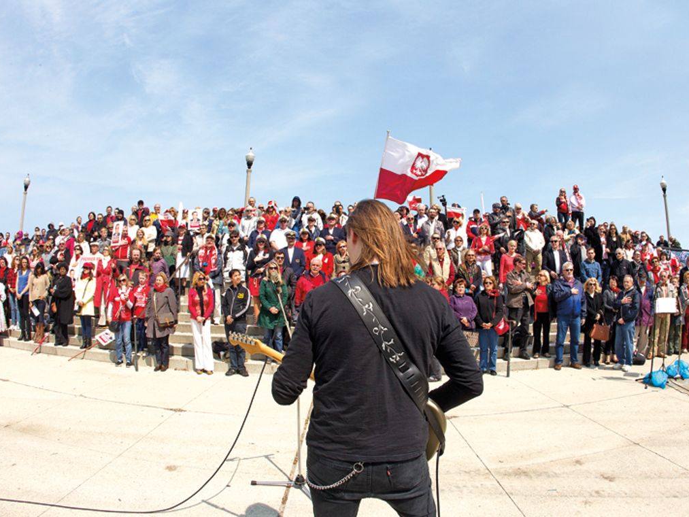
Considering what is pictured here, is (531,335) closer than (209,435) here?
No

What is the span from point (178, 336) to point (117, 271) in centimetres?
269

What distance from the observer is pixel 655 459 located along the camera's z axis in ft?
15.2

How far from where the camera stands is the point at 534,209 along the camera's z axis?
13668mm

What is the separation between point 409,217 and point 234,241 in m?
5.33

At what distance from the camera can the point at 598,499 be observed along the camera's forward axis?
387cm

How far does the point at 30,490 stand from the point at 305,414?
284cm

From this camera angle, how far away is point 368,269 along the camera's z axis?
182 centimetres

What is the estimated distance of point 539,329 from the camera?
937 centimetres

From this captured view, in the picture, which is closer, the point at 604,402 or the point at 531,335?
the point at 604,402

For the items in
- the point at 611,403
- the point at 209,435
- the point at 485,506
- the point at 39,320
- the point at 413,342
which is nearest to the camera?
the point at 413,342

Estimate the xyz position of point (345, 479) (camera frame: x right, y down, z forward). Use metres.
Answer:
(0.01, 0.81, 1.73)

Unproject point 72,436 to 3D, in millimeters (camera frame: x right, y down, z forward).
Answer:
(-3073, 2014, 5465)

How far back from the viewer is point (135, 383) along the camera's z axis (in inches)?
312

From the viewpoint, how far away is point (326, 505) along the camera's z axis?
5.86 ft

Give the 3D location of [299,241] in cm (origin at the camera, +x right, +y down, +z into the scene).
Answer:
(-108, -42, 1152)

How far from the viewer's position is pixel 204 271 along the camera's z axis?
11345 mm

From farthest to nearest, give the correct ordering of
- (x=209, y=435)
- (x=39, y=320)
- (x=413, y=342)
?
1. (x=39, y=320)
2. (x=209, y=435)
3. (x=413, y=342)

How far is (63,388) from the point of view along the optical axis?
7664 millimetres

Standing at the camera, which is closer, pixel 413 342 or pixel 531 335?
pixel 413 342

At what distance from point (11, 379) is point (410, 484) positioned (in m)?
8.86

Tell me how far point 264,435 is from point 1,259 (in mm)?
12156

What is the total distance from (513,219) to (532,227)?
1850 mm
